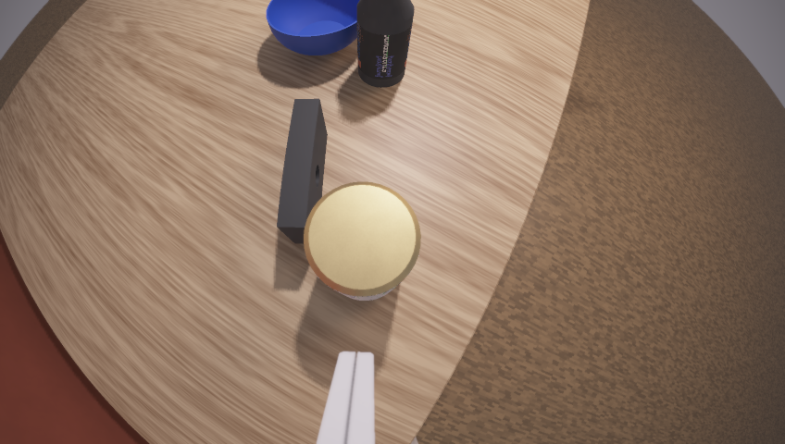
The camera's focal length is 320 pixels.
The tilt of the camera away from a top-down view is 16°.
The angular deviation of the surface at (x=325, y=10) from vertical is 42°.
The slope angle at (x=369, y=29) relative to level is 90°.
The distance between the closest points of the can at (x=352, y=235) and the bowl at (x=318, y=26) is 195 mm.
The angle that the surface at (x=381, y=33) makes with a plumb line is 0°.
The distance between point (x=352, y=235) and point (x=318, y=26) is 334 mm.
